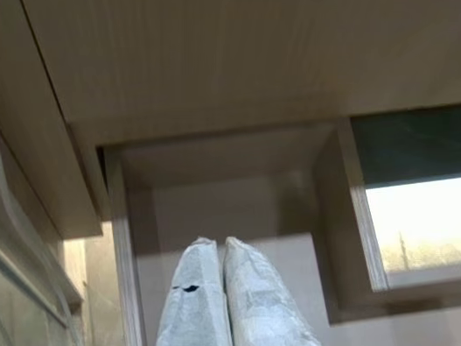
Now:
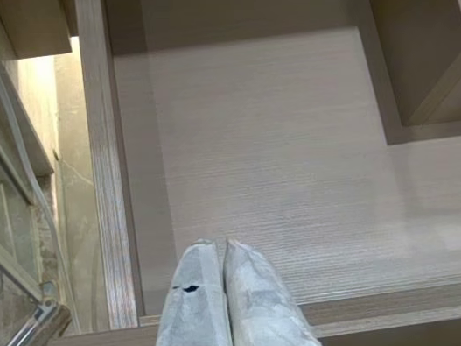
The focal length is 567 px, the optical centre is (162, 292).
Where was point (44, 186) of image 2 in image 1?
[75, 312]
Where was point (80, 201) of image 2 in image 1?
[104, 320]
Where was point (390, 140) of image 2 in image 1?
[332, 322]
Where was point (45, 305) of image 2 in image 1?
out of view
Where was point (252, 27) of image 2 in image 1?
[237, 233]
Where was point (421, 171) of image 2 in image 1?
out of view
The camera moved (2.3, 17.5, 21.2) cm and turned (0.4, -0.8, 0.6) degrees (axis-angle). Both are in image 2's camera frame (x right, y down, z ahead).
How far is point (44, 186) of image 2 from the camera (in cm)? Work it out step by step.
In image 1: (75, 312)
Lens distortion: small
With the camera's turn undone = (75, 312) rotated by (-0.4, 0.8, -0.6) degrees = (83, 317)
Shift in y = 317 - 186 = 131 px
Pixels from centre = 317 - 292 = 25 px
Depth = (focal length × move down - pixels from centre × move ahead) / shift = (567 × 17.5 - 25 × 21.2) / 131 = (9922.5 - 530) / 131 = 9392.5 / 131 = 71.7 cm
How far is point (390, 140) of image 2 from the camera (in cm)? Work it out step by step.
In image 1: (332, 322)
Lens distortion: small
With the camera's turn undone = (332, 322) rotated by (-0.4, 0.8, -0.6) degrees = (341, 324)
Shift in y = 324 - 140 = 184 px
Pixels from centre = 324 - 292 = 32 px
Depth = (focal length × move down - pixels from centre × move ahead) / shift = (567 × 17.5 - 32 × 21.2) / 184 = (9922.5 - 678.4) / 184 = 9244.1 / 184 = 50.2 cm
